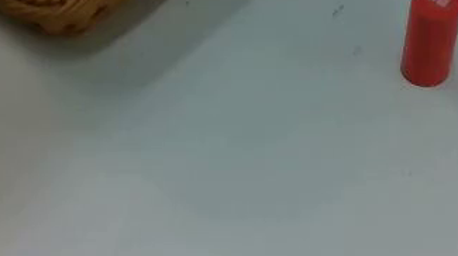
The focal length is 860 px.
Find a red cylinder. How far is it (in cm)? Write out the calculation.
Pixel: (436, 6)
Edge pixels: (406, 30), (456, 39)
Size in the image = sqrt((456 - 406)**2 + (39 - 30)**2) = 51 px
True size ~ 2.8 cm
Depth = focal length * true size / size in the image = 860 * 2.8 / 51 = 47.2 cm
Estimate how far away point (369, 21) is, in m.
0.55
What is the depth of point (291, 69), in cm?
52.8
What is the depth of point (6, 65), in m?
0.54
